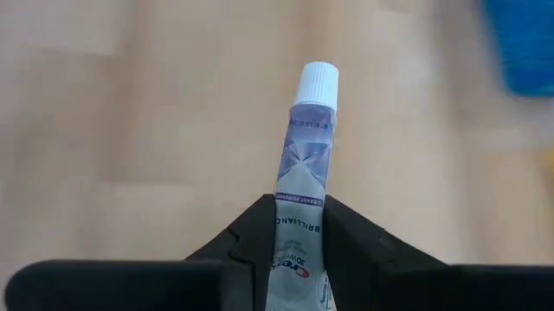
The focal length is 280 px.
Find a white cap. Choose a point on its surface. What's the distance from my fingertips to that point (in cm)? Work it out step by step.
Where the fingertips would meet: at (301, 205), depth ~ 10.9 cm
White cap: at (316, 83), depth ~ 10.5 cm
Ahead = object depth - fingertip depth = 10.5 - 10.9 = -0.4 cm
Right of the fingertips ~ 0.5 cm
Down from the fingertips ~ -4.6 cm
Distance = sqrt(ahead**2 + right**2 + down**2) = sqrt((-0.4)**2 + 0.5**2 + (-4.6)**2) = 4.6 cm
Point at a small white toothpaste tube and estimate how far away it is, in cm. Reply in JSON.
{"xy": [303, 155], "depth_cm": 9.5}
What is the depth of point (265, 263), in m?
0.08
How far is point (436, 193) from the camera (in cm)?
20.5
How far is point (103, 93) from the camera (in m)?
0.16
